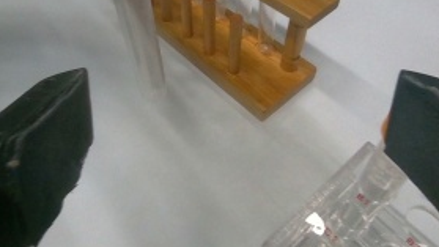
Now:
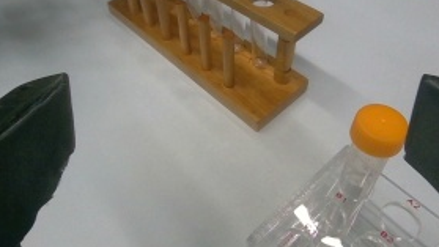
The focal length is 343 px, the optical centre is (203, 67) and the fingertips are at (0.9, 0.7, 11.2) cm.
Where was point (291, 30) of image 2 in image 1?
[306, 14]
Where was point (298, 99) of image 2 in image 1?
[305, 88]
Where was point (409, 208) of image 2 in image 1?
[435, 212]
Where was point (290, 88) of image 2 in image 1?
[297, 77]
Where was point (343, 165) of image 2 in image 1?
[365, 165]
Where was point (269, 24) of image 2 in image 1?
[282, 7]
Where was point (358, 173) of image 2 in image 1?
[380, 173]
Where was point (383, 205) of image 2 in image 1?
[407, 209]
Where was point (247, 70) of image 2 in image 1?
[253, 55]
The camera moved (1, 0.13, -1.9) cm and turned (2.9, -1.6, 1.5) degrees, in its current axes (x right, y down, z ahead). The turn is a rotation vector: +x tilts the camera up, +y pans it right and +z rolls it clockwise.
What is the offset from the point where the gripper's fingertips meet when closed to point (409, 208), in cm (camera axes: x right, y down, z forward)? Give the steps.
Match in image 1: (435, 212)
Lens distortion: small
With the camera's turn undone = (435, 212) rotated by (-2.9, 1.6, -1.5) degrees = (459, 230)
Disparity in x = 459 - 409 = 50 px
Pixels from centre = 459 - 203 = 256 px
Depth = (focal length * move right - pixels from centre * move ahead) / disparity = (343 * 1 - 256 * (-1.9)) / 50 = (343 - (-486.4)) / 50 = 829.4 / 50 = 16.6 cm
Right of the camera ≈ 10.1 cm
Down from the camera ≈ 6.9 cm
Offset = (right, down, depth) - fingertips = (10.1, 6.9, 16.6) - (0.9, 0.7, 11.2) = (9.2, 6.2, 5.4) cm
Between the fingers? no
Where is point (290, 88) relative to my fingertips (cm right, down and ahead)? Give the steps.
Match in image 1: (297, 77)
Lens distortion: small
With the camera's turn undone = (297, 77) rotated by (-2.9, 1.6, -1.5) degrees = (308, 92)
Disparity in x = 308 - 290 = 18 px
Pixels from centre = 308 - 203 = 105 px
Depth = (focal length * move right - pixels from centre * move ahead) / disparity = (343 * 1 - 105 * (-1.9)) / 18 = (343 - (-199.5)) / 18 = 542.5 / 18 = 30.1 cm
Right of the camera = (x - centre x) * depth / focal length = (290 - 203) * 30.1 / 343 = 7.6 cm
Down from the camera = (y - centre y) * depth / focal length = (88 - 67) * 30.1 / 343 = 1.8 cm
Offset = (right, down, depth) - fingertips = (7.6, 1.8, 30.1) - (0.9, 0.7, 11.2) = (6.7, 1.1, 18.9) cm
Between the fingers? no
